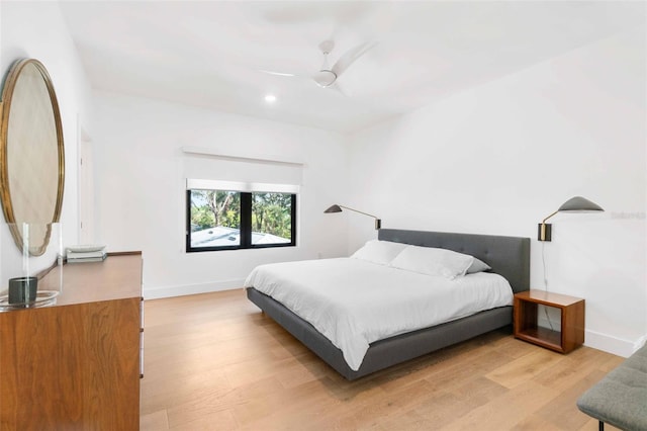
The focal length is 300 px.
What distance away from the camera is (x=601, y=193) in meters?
2.62

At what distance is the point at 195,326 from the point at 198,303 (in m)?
0.80

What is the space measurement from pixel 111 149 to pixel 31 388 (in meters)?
3.47

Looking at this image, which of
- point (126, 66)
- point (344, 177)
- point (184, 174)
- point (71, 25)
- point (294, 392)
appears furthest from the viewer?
point (344, 177)

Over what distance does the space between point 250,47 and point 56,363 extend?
101 inches

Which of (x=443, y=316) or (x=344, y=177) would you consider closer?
(x=443, y=316)

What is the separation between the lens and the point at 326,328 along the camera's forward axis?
84.8 inches

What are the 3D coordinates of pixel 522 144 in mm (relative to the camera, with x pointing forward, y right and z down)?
(3141, 2080, -746)

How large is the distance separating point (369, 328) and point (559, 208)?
2.04 m

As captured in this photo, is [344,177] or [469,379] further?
[344,177]

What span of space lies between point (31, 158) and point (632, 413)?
9.69 feet

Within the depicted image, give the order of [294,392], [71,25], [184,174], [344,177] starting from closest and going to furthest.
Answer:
[294,392] < [71,25] < [184,174] < [344,177]

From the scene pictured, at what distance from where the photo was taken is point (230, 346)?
2674mm

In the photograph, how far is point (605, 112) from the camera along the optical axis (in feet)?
8.52

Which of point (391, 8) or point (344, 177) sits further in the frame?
point (344, 177)

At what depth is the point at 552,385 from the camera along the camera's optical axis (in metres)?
2.09

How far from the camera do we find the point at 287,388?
6.75 feet

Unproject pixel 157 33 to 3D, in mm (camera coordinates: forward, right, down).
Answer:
(2492, -1381, -1507)

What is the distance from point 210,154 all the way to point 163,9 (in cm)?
228

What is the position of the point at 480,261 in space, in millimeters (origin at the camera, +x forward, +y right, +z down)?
(3248, 1702, 498)

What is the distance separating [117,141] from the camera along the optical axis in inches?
150

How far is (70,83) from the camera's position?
248cm

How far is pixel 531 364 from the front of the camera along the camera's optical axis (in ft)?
7.80
